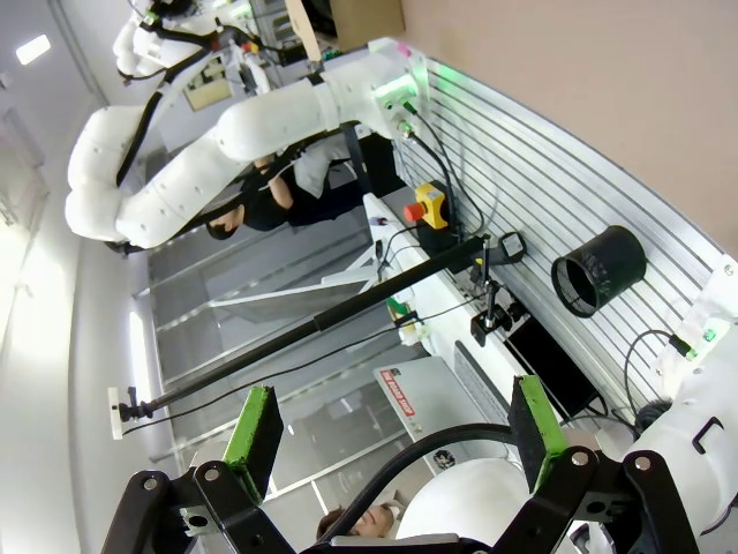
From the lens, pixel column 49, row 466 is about 4.6 feet away.
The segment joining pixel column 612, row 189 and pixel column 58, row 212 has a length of 10.7 feet.
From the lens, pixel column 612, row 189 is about 1.5 feet away.
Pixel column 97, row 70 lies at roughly 12.9 feet from the camera.
